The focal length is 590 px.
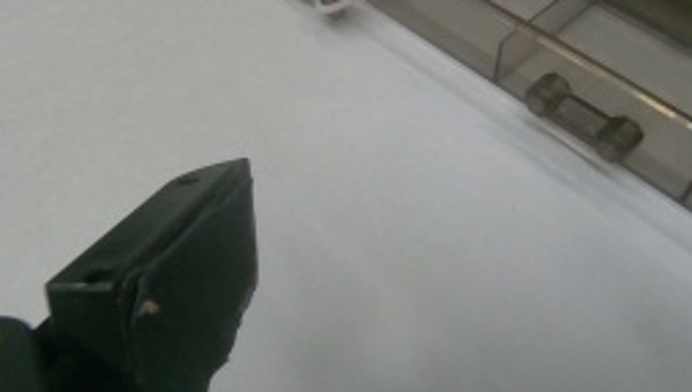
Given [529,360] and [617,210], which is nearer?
[529,360]

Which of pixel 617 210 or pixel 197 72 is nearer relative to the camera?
pixel 617 210

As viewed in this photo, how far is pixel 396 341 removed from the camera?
0.480 ft

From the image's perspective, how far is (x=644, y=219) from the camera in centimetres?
16.1

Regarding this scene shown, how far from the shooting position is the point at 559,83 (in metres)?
0.169

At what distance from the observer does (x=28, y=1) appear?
23.4 centimetres

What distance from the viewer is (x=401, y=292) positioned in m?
0.154

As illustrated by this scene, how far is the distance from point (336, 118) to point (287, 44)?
40 mm

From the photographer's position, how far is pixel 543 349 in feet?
0.465

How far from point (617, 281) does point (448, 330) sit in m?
0.048

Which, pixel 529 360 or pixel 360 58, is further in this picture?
pixel 360 58

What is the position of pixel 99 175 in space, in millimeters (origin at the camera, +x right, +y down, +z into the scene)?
(-70, -6, 183)

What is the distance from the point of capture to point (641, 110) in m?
0.154

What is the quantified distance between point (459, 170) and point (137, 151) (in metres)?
0.096

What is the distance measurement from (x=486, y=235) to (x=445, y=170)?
0.026m

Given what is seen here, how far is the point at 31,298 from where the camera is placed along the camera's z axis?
161mm

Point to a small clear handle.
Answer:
(584, 118)

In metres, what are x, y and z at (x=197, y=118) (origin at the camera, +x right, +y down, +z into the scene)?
(-0.046, -0.025, 0.194)
